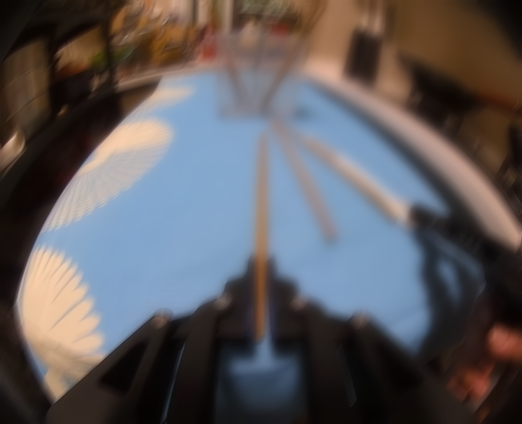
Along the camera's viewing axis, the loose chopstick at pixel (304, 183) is 19.7 cm out.
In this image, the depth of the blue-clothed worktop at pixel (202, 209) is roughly 16.6 cm.
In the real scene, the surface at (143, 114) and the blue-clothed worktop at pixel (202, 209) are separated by 34.4 cm, point to point.
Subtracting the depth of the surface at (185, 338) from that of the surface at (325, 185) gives 13.3 cm.
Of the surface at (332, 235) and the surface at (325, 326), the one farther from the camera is the surface at (332, 235).
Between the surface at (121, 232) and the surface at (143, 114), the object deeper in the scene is the surface at (143, 114).
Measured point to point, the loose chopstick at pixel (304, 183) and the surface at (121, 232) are 17.9 cm apart.
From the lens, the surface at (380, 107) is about 32.9 cm away.
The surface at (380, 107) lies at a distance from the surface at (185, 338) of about 47.4 cm.
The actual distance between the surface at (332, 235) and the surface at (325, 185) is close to 6.3 cm.
